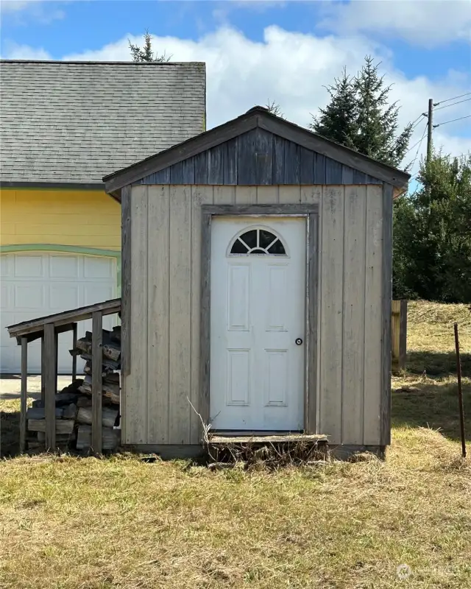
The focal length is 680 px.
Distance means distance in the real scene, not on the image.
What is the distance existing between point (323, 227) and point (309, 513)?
105 inches

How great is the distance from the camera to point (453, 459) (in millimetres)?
6348

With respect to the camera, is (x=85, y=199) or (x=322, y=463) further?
(x=85, y=199)

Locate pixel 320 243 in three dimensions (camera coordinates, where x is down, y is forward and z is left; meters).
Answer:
(-0.48, 6.42, -0.80)

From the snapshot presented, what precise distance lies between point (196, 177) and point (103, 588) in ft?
12.4

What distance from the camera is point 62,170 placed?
11172mm

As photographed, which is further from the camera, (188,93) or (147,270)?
(188,93)

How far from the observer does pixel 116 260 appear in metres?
11.3

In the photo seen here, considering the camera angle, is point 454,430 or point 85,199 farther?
point 85,199

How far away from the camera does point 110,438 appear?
6.60 m

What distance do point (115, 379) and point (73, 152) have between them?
6.15 m

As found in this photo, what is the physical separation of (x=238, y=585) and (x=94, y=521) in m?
1.43

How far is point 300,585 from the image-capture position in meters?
3.88

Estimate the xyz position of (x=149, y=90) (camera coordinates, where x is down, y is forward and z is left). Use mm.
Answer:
(-3941, 13156, 1669)

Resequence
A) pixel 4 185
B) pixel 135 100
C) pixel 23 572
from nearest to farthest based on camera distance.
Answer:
pixel 23 572, pixel 4 185, pixel 135 100

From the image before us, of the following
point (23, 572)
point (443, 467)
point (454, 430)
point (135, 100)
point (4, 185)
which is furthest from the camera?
point (135, 100)

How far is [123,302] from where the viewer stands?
6.50 m

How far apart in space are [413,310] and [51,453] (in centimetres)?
1387

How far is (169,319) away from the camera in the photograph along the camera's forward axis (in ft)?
21.3

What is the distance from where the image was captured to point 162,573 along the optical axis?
13.2ft

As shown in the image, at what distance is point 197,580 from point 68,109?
10561 millimetres

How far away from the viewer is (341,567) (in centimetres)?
411

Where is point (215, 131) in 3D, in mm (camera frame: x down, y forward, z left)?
(-1505, 6297, 180)
